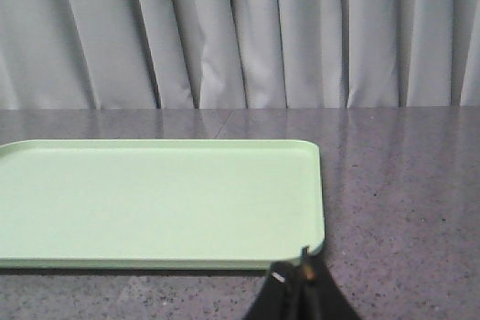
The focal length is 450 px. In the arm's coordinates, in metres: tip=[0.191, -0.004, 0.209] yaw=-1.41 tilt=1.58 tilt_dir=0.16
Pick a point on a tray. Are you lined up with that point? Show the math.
Tray: pixel (108, 204)
Going straight down, the gripper lands: below the image
Offset right in the image ≈ -0.171 m
Offset up in the image ≈ 0.269 m
Image right, in the arm's axes = (cos(yaw), sin(yaw)) = (cos(-1.41), sin(-1.41)) = (0.160, -0.987)
Image up, in the arm's axes = (-sin(yaw), cos(yaw)) = (0.987, 0.160)
Move = offset right × image right + offset up × image up = -0.171 × (0.160, -0.987) + 0.269 × (0.987, 0.160) = (0.238, 0.212) m
New position = tip + move = (0.191, -0.004) + (0.238, 0.212) = (0.429, 0.208) m
Distance to move = √(0.238² + 0.212²) = 0.319 m
Lined up (within 0.02 m)? 0.319 ≥ 0.02, so no
